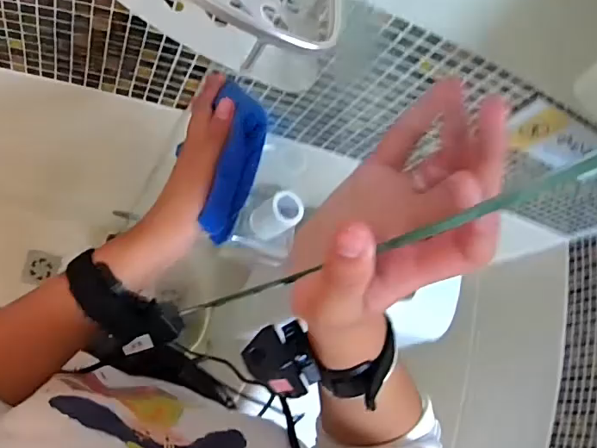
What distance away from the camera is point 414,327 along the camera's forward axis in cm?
101.9

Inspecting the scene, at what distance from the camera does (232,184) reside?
1.188 feet

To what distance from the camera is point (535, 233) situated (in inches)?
39.62

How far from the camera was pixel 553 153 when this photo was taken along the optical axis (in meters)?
0.734

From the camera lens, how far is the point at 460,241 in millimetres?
207

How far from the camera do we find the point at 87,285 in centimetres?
35.8

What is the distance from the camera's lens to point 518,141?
72.9 centimetres

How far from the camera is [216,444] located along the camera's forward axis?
12.27 inches
